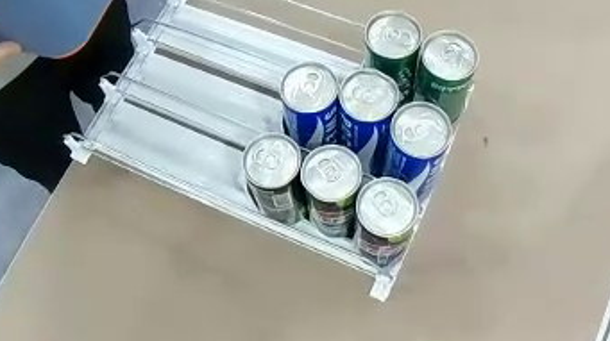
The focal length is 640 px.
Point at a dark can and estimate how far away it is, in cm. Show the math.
Location: (331, 168)
Edge pixels: (305, 191), (358, 191)
Size in pixels = 358 - 305 = 53 px
Real size ~ 4.5 cm
Distance from the camera = focal length * real size / size in pixels = 640 * 4.5 / 53 = 54.3 cm
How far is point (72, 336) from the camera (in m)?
0.643
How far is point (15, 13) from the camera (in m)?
0.449
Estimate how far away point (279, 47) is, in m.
0.730
